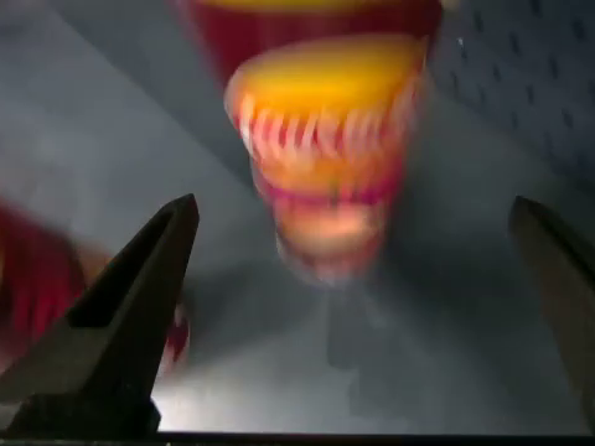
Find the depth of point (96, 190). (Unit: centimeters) Roughly 27.9 centimeters from the viewpoint.
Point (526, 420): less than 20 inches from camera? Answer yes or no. Yes
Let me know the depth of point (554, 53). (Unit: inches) I'd estimate 8.7 inches.
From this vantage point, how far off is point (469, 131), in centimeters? Close to 27.8 centimeters.
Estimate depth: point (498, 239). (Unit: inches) About 9.7 inches from the camera.
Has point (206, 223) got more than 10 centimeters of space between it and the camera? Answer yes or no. Yes
